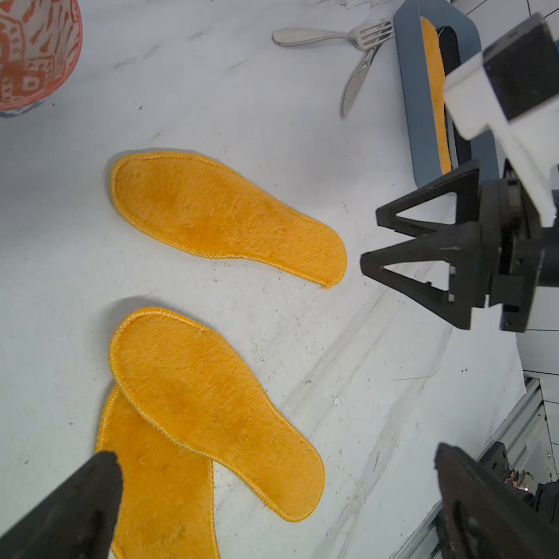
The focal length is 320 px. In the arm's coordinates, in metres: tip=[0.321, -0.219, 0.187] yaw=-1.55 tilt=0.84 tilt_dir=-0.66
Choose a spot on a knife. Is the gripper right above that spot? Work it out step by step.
Knife: at (358, 78)
Where the gripper would land: (136, 387)
Gap right in the picture ≈ 0.246 m
Gap up in the picture ≈ 0.327 m
Picture right, in the arm's axes = (cos(yaw), sin(yaw)) = (cos(-1.55), sin(-1.55)) = (0.021, -1.000)
Picture up, in the arm's axes = (-sin(yaw), cos(yaw)) = (1.000, 0.021)
Move = gap right * picture right + gap up * picture up = 0.246 * (0.021, -1.000) + 0.327 * (1.000, 0.021) = (0.332, -0.239) m
New position = tip + move = (0.321, -0.219) + (0.332, -0.239) = (0.653, -0.458) m
Distance to move = sqrt(0.332^2 + (-0.239)^2) = 0.409 m
Lined up (within 0.02 m)? 0.409 >= 0.02, so no
